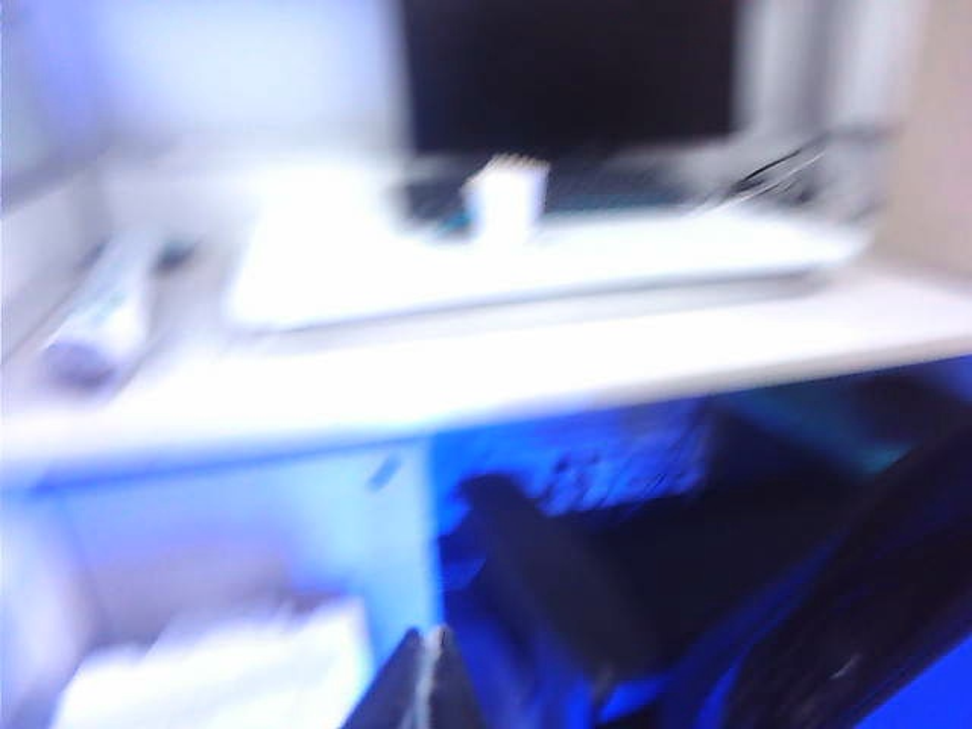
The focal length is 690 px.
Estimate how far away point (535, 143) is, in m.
1.103
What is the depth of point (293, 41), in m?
1.093
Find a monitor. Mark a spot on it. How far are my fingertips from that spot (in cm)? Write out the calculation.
Where the fingertips would meet: at (431, 642), depth: about 9.5 cm
Monitor: at (532, 76), depth: about 105.5 cm
Forward = object depth - fingertip depth = 105.5 - 9.5 = 96.0 cm
Right of the fingertips: about 6.0 cm
Down from the fingertips: about -48.0 cm
Total distance = sqrt(forward^2 + right^2 + down^2) = sqrt(96.0^2 + 6.0^2 + (-48.0)^2) = 107.5 cm
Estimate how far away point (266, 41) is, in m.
1.085
